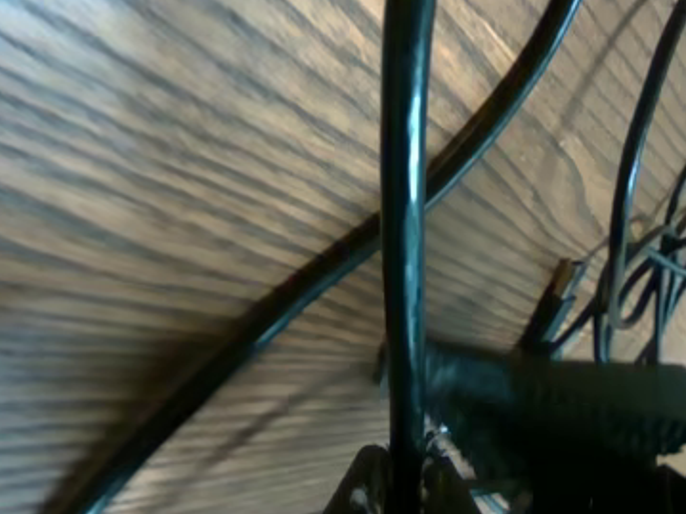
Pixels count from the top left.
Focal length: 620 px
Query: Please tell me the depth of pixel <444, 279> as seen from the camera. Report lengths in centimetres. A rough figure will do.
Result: roughly 16 cm
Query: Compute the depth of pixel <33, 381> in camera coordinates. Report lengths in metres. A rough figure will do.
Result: roughly 0.09 m
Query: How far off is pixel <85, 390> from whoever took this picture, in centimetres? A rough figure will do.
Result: roughly 9 cm
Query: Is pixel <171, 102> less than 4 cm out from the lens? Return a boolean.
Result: false
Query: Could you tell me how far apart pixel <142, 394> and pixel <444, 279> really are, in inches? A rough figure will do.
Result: roughly 3 in
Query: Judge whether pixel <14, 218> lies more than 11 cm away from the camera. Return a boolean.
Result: false
